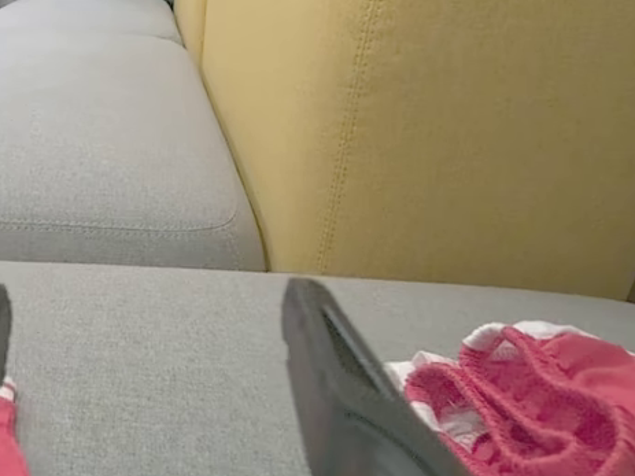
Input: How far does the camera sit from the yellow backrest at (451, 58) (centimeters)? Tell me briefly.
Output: Its depth is about 54.5 cm.
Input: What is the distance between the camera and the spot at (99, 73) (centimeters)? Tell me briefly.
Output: The depth is 101.0 cm.
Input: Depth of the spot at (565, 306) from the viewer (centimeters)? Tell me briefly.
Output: Looks like 52.6 cm.
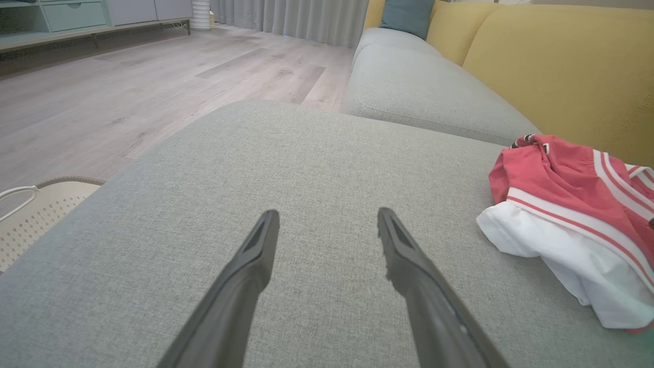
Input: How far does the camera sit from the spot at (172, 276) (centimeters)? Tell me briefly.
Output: Its depth is about 17.9 cm.
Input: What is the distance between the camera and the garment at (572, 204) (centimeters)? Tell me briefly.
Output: The depth is 20.8 cm.
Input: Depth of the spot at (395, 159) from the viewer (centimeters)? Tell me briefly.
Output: Looks like 32.7 cm.
